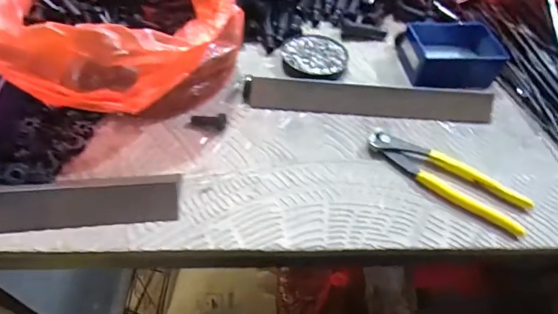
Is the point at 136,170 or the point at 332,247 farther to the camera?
the point at 136,170

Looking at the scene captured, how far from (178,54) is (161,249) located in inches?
6.90

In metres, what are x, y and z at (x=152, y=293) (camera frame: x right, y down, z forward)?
(-0.331, 0.359, 1.007)

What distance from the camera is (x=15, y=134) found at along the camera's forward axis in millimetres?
366

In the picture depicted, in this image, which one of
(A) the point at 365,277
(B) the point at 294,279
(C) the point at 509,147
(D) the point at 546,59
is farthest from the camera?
(A) the point at 365,277

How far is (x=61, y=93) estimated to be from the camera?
0.340m

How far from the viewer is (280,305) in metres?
0.973

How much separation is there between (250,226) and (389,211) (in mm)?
134

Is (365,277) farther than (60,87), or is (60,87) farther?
(365,277)

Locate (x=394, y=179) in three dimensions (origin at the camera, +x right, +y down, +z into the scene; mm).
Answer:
(119, 23, 393)

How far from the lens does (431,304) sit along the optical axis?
1.094 metres

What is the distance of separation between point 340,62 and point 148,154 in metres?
0.265

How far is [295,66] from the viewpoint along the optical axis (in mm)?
492

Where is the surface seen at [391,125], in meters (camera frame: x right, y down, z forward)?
(0.131, -0.036, 0.450)

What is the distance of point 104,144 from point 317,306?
755 millimetres

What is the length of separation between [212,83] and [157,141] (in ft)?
0.316

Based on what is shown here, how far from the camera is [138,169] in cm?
38.2

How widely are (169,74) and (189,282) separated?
777 mm

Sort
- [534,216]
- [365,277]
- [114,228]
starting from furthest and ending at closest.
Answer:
[365,277], [534,216], [114,228]

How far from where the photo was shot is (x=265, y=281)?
0.990 meters

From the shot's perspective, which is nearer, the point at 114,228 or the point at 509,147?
the point at 114,228

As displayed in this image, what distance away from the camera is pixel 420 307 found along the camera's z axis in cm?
112.0

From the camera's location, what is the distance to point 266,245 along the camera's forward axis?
337mm
